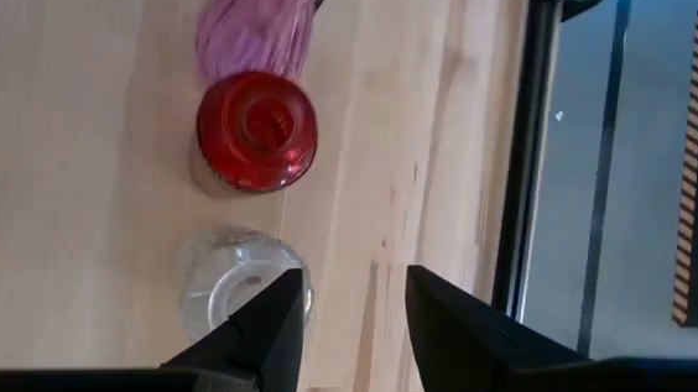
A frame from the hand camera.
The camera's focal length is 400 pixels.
Checking the pink vase at [255, 37] against the red vase at [258, 132], the one nearer my gripper is the red vase.
